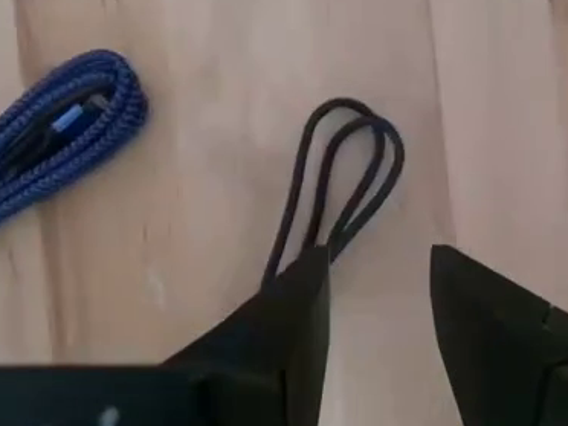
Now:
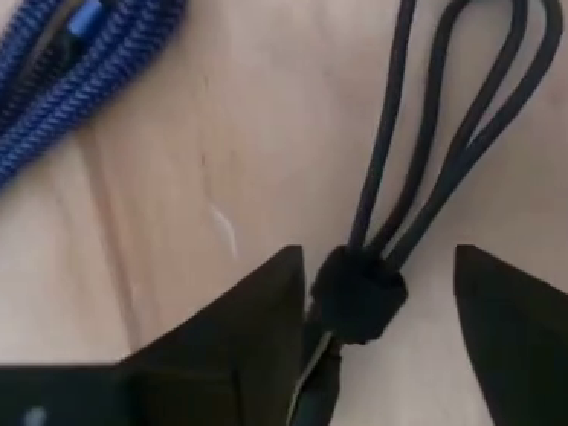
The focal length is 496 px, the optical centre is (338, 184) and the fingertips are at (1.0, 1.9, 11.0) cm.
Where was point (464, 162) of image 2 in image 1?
[343, 240]
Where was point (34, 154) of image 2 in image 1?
[2, 219]
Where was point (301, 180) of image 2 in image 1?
[221, 250]
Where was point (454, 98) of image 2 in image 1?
[334, 200]
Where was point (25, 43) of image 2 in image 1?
[13, 133]
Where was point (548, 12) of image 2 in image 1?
[396, 148]
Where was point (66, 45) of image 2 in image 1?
[47, 137]
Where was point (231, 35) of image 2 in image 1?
[178, 144]
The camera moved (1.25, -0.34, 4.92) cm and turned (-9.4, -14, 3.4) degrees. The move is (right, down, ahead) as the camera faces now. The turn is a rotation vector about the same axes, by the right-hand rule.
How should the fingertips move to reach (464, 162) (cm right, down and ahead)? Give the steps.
Same point in image 1: (343, 240)
Lens distortion: small
Without the rotation = (343, 240) rotated by (9.4, 14, -3.4) degrees = (468, 154)
Parallax in y = 154 - 162 = -8 px, too small to triangulate
Estimated depth ~ 11.9 cm
Right of the camera = (x - centre x) * depth / focal length = (464 - 338) * 11.9 / 496 = 3.0 cm
Down from the camera = (y - centre y) * depth / focal length = (162 - 184) * 11.9 / 496 = -0.5 cm
Offset = (right, down, depth) - fingertips = (3.0, -0.5, 11.9) - (1.0, 1.9, 11.0) = (2.0, -2.4, 0.9) cm
Between the fingers? no
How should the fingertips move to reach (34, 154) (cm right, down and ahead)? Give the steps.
Same point in image 1: (2, 219)
Lens distortion: small
Without the rotation = (2, 219) rotated by (9.4, 14, -3.4) degrees = (157, 152)
Parallax in x = 157 - 34 = 123 px
Pixels from centre = 157 - 338 = -181 px
Depth = (focal length * move right - pixels from centre * move ahead) / parallax = (496 * 1.25 - (-181) * 4.92) / 123 = (620 - (-890.52)) / 123 = 1510.52 / 123 = 12.3 cm
Right of the camera = (x - centre x) * depth / focal length = (34 - 338) * 12.3 / 496 = -7.5 cm
Down from the camera = (y - centre y) * depth / focal length = (154 - 184) * 12.3 / 496 = -0.7 cm
Offset = (right, down, depth) - fingertips = (-7.5, -0.7, 12.3) - (1.0, 1.9, 11.0) = (-8.5, -2.6, 1.3) cm
Between the fingers? no
